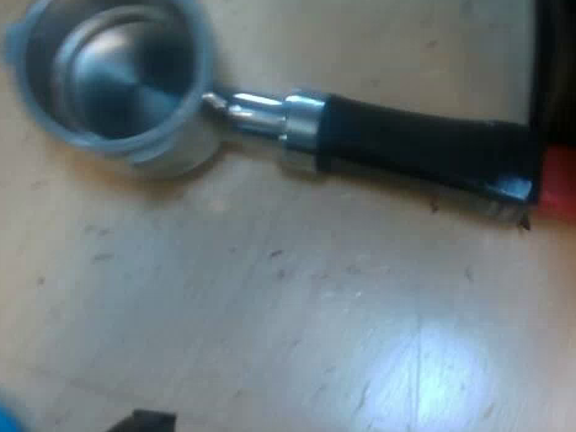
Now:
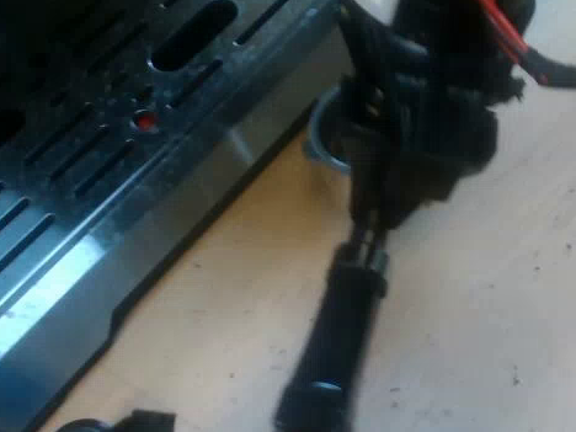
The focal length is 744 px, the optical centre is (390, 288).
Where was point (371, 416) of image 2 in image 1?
[250, 293]
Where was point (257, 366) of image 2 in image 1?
[75, 259]
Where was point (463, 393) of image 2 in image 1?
[366, 234]
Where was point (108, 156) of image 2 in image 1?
out of view
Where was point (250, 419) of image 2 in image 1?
[85, 334]
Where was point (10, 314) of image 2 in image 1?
out of view
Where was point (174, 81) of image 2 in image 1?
out of view
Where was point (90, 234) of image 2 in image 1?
out of view
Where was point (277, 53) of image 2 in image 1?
out of view
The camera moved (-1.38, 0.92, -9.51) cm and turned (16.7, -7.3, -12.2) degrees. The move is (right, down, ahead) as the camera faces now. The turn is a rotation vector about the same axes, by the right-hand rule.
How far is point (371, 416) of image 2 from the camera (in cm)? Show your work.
Same point in image 1: (250, 293)
Lens distortion: small
With the camera's turn undone = (250, 293) rotated by (-16.7, 7.3, 12.2) degrees = (321, 492)
Parallax in y = 492 - 416 = 76 px
Pixels from centre = 492 - 288 = 204 px
Depth = (focal length * move down - pixels from centre * move ahead) / parallax = (744 * 0.92 - 204 * (-9.51)) / 76 = (684.48 - (-1940.04)) / 76 = 2624.52 / 76 = 34.5 cm
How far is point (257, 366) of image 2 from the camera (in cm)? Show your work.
Same point in image 1: (75, 259)
Lens distortion: small
With the camera's turn undone = (75, 259) rotated by (-16.7, 7.3, 12.2) degrees = (167, 419)
Parallax in x = 167 - 257 = -90 px
Pixels from centre = 167 - 390 = -223 px
Depth = (focal length * move right - pixels from centre * move ahead) / parallax = (744 * (-1.38) - (-223) * (-9.51)) / (-90) = (-1026.72 - 2120.73) / (-90) = -3147.45 / (-90) = 35.0 cm
